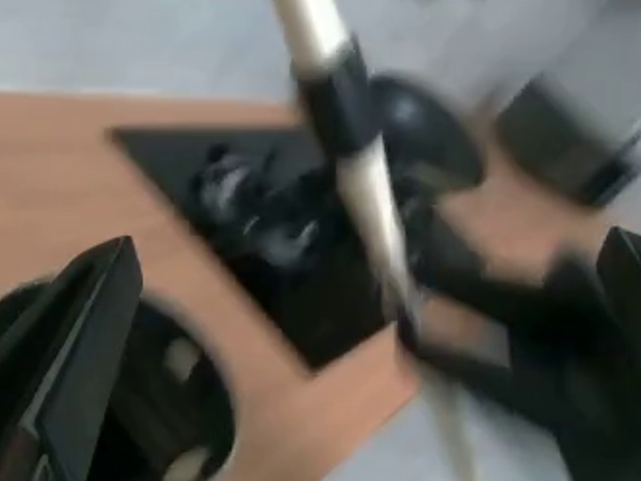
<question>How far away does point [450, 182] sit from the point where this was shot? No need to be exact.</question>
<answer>1.11 meters.</answer>
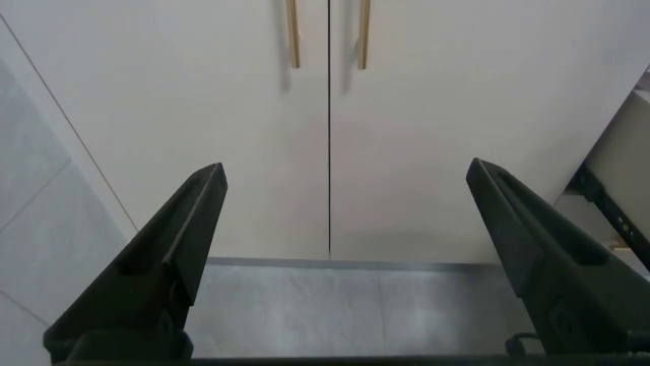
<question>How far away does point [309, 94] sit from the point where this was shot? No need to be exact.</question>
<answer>0.47 meters.</answer>
